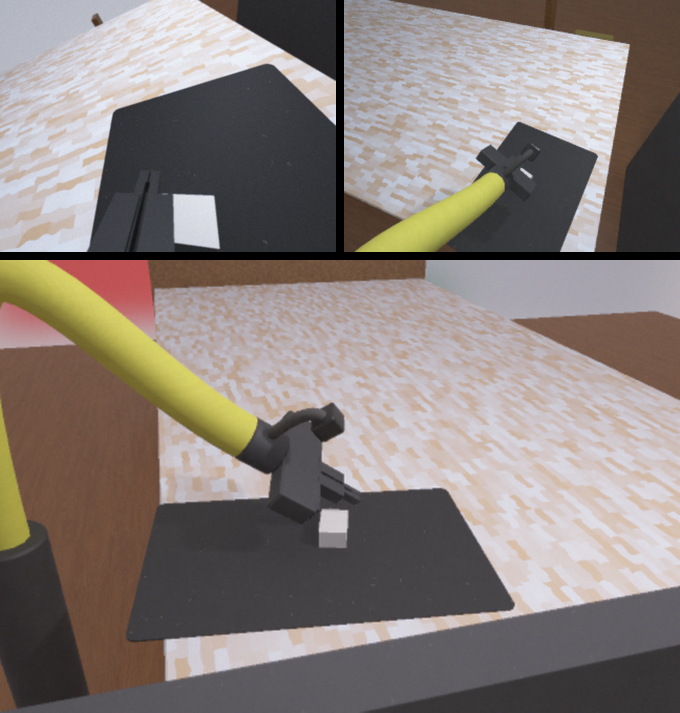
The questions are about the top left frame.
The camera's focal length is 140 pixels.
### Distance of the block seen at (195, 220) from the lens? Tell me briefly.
The camera sees the block seen at (195, 220) at a depth of 10.7 centimetres.

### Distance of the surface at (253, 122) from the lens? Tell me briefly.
The camera sees the surface at (253, 122) at a depth of 16.0 centimetres.

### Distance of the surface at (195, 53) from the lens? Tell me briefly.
The camera sees the surface at (195, 53) at a depth of 27.4 centimetres.

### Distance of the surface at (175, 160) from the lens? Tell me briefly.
The camera sees the surface at (175, 160) at a depth of 16.2 centimetres.

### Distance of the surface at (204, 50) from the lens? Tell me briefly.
The camera sees the surface at (204, 50) at a depth of 27.3 centimetres.

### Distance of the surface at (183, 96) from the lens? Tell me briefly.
The camera sees the surface at (183, 96) at a depth of 21.7 centimetres.

